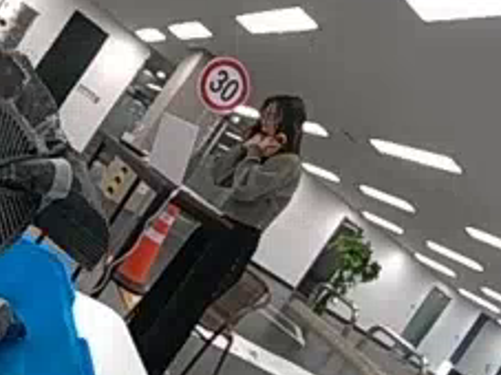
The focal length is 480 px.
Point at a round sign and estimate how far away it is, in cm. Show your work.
Pixel: (224, 84)
Edges: (205, 104), (243, 66)
Size in pixels = √((243 − 205)² + (104 − 66)²) = 54 px
True size ≈ 41.8 cm
Depth = focal length × true size ÷ size in pixels = 480 × 41.8 ÷ 54 = 371.6 cm
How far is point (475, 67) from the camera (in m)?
3.167
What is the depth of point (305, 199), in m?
6.879
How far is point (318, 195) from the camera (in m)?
6.908
